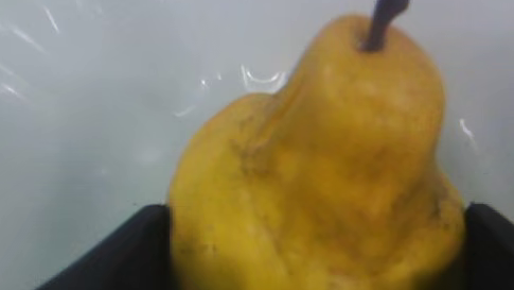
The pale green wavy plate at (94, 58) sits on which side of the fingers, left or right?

Left

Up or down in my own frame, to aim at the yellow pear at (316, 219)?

Up

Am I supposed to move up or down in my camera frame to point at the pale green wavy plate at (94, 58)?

Up

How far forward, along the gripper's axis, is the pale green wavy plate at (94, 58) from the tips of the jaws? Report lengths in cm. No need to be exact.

5 cm

